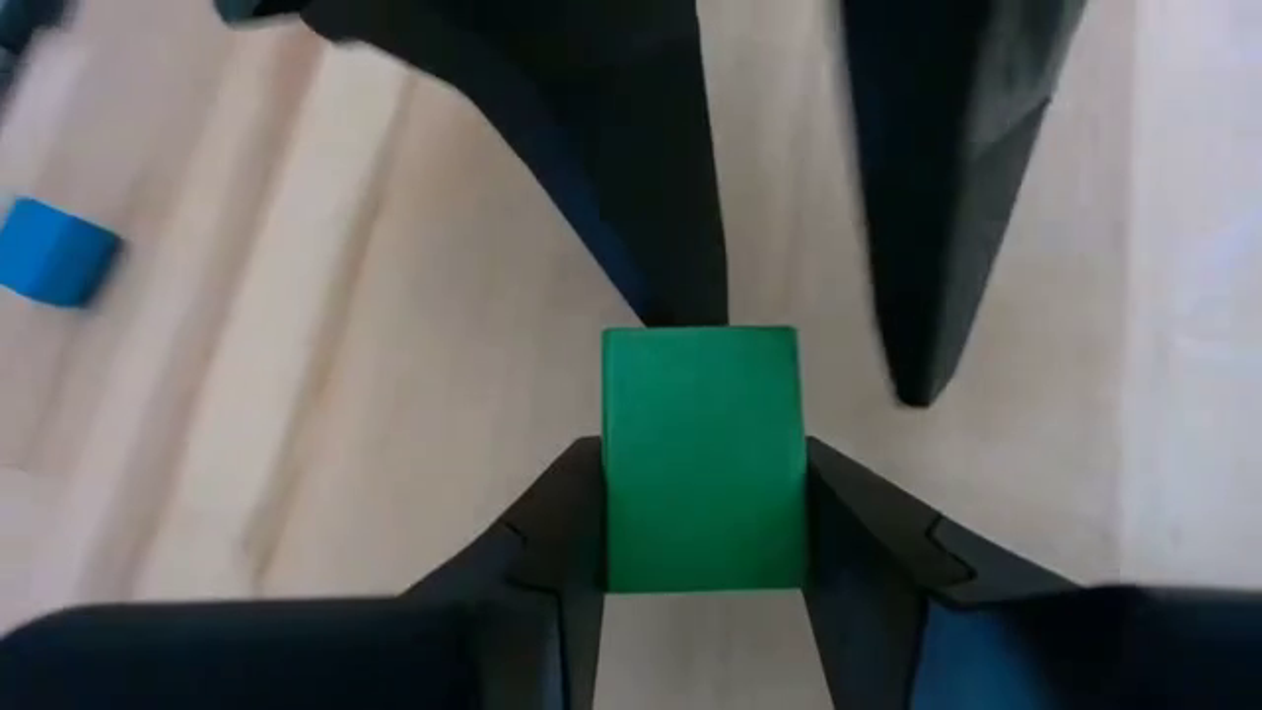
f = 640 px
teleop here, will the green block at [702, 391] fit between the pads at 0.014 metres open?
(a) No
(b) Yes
a
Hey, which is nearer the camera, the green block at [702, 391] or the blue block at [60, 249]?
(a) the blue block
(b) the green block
b
